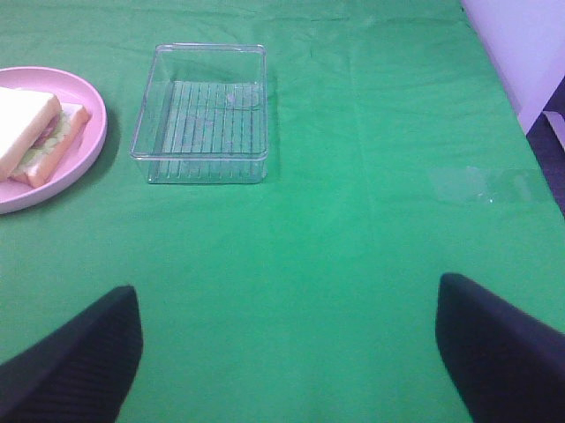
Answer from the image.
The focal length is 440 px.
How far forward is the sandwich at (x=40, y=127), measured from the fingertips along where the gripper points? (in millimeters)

349mm

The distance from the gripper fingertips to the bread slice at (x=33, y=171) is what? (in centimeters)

39.6cm

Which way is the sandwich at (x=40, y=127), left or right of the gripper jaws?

left

